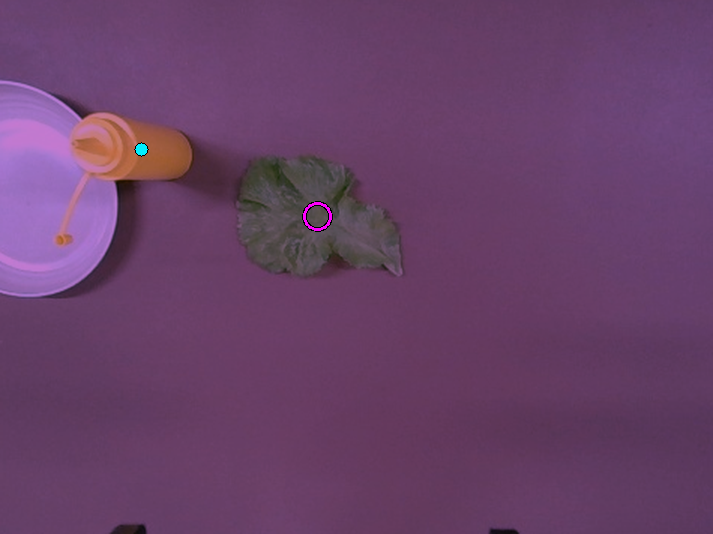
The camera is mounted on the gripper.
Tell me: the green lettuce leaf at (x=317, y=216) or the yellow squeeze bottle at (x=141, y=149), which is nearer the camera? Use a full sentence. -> Of the green lettuce leaf at (x=317, y=216) and the yellow squeeze bottle at (x=141, y=149), the lower depth value goes to the yellow squeeze bottle.
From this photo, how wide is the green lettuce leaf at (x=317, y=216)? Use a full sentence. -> Edge to edge, the green lettuce leaf at (x=317, y=216) spans 102 millimetres.
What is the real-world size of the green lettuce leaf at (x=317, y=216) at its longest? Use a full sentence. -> In real life, the green lettuce leaf at (x=317, y=216) is about 144 millimetres long.
